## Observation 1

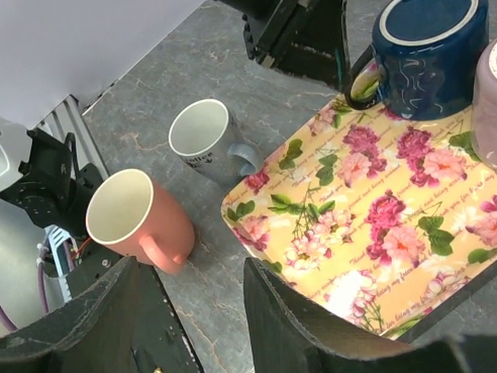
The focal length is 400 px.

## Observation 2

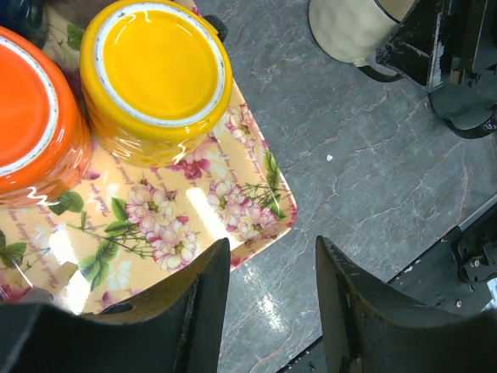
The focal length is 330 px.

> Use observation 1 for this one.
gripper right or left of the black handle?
left
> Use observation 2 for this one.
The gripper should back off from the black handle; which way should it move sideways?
left
